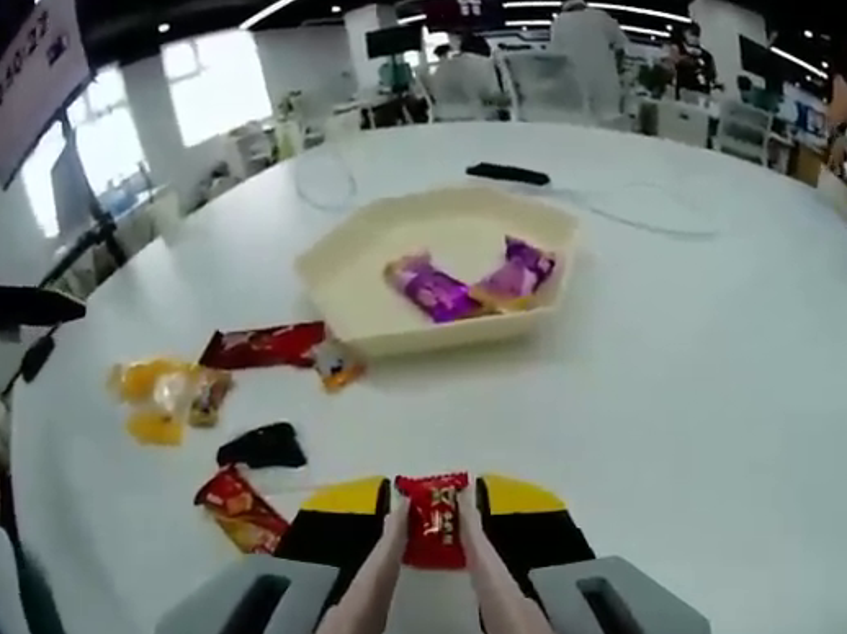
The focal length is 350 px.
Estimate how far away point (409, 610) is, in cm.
9.8
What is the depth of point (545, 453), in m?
0.144
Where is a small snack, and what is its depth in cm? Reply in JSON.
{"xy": [440, 296], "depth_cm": 21.1}
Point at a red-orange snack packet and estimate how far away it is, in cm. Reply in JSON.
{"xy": [434, 535], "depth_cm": 9.8}
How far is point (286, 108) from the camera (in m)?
3.032
